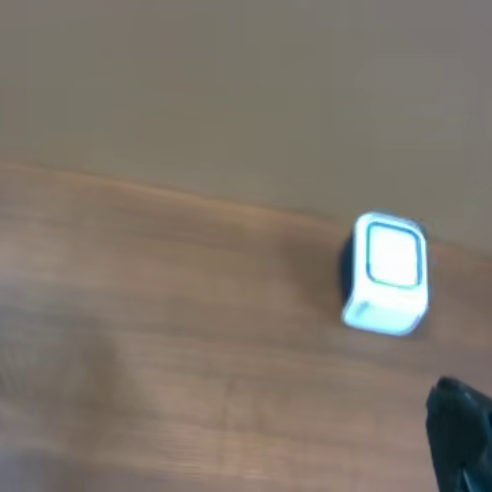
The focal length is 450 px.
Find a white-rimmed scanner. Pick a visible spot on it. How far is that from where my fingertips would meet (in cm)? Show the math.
Where the fingertips would meet: at (198, 403), depth ≈ 9.5 cm
White-rimmed scanner: at (384, 265), depth ≈ 53.0 cm
Ahead = object depth - fingertip depth = 53.0 - 9.5 = 43.5 cm
Right of the fingertips ≈ 21.9 cm
Down from the fingertips ≈ -1.1 cm
Total distance = √(ahead² + right² + down²) = √(43.5² + 21.9² + (-1.1)²) = 48.7 cm
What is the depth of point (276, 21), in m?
0.476
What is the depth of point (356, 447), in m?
0.451
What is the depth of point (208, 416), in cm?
44.5
